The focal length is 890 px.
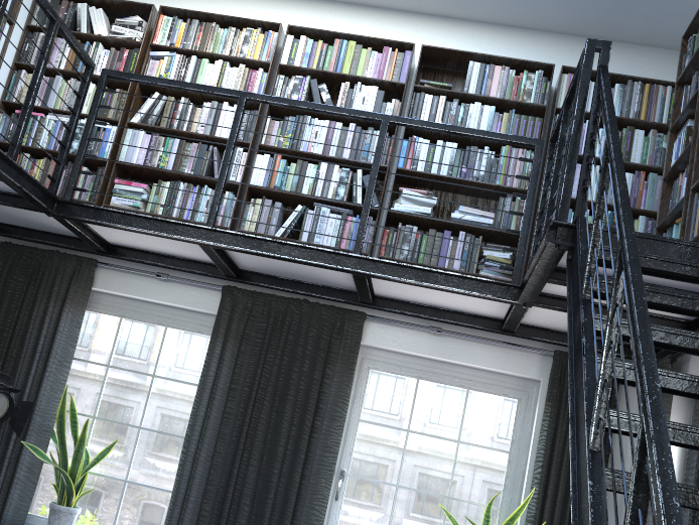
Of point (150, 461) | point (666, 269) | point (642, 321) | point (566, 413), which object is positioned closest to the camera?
point (642, 321)

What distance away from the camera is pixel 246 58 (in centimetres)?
587

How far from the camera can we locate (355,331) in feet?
18.2

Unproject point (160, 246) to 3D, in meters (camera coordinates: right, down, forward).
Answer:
(-1.19, -0.10, 5.58)

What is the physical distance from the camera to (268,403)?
215 inches

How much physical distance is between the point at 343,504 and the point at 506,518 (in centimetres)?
99

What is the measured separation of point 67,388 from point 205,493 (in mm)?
1248

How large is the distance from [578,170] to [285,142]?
72.4 inches

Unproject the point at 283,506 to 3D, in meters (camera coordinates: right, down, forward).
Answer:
(-0.39, 1.45, 5.29)

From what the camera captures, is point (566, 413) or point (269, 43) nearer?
point (566, 413)

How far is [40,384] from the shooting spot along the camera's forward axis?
5.62 metres

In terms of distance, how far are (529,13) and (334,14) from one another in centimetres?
133

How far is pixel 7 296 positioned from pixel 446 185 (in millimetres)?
2933

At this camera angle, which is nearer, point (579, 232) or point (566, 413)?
point (579, 232)

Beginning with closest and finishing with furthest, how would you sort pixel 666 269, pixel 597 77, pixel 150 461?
pixel 666 269 < pixel 597 77 < pixel 150 461

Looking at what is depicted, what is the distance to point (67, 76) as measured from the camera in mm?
6025

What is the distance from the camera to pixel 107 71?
5.20 m

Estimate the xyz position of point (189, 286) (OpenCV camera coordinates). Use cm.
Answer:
(-104, 16, 580)

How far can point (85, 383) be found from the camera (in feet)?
19.2

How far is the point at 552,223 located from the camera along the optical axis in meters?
3.58

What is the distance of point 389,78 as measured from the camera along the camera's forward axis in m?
5.78

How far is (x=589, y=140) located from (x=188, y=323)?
123 inches

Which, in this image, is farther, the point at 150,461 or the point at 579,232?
the point at 150,461
